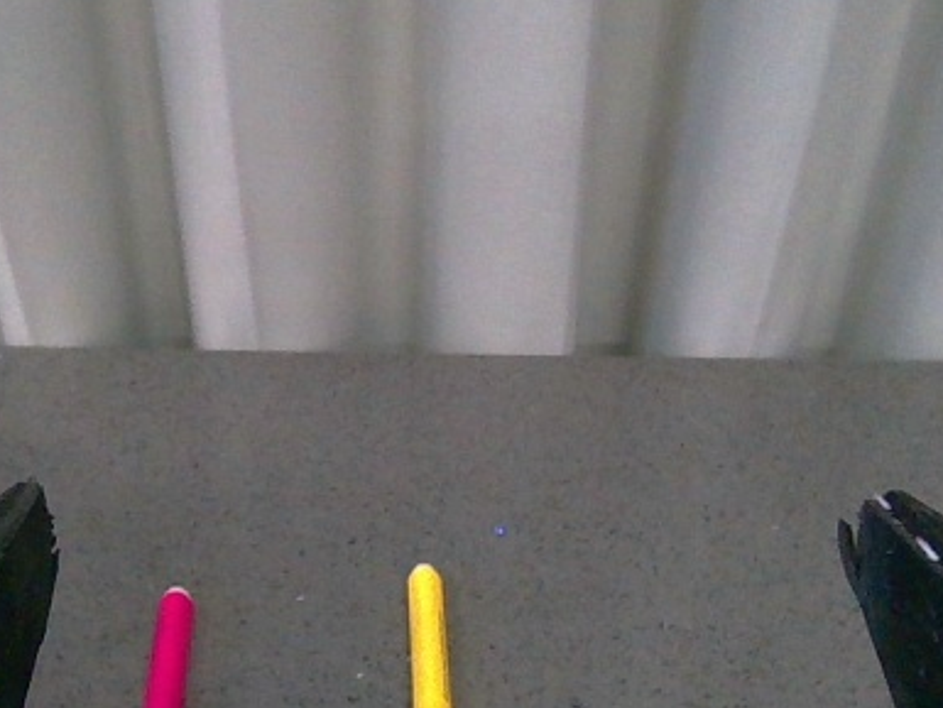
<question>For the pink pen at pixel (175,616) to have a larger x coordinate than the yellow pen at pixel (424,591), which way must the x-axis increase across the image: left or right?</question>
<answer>Left.</answer>
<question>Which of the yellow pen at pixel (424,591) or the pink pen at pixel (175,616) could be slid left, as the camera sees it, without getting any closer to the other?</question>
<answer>The pink pen.</answer>
